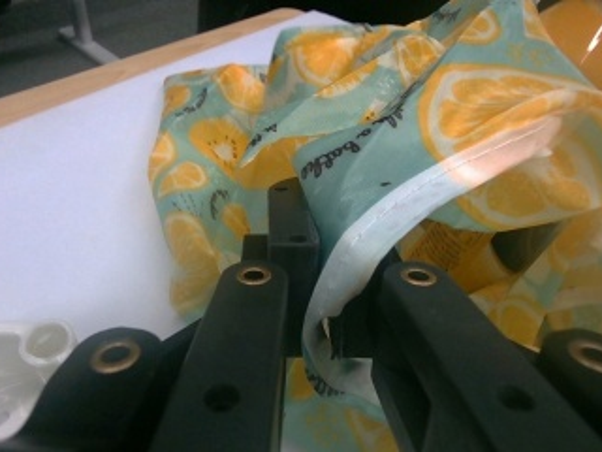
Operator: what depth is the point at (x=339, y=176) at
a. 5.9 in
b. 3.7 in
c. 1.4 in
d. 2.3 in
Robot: b
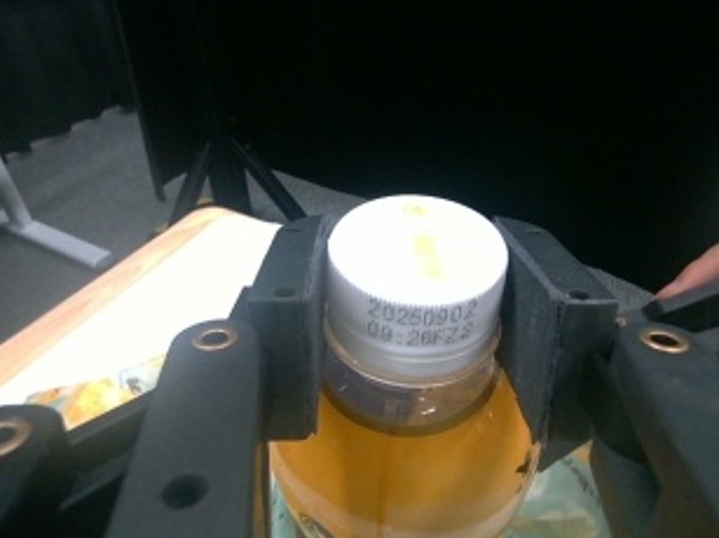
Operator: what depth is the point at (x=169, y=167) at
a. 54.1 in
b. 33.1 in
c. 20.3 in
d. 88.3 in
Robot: a
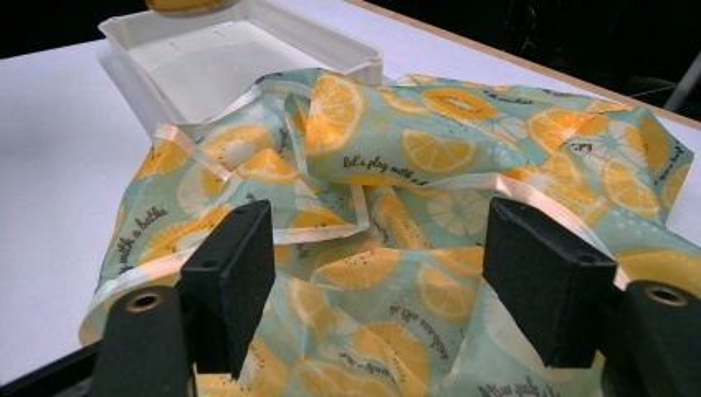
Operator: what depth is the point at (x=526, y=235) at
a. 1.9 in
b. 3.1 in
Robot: b
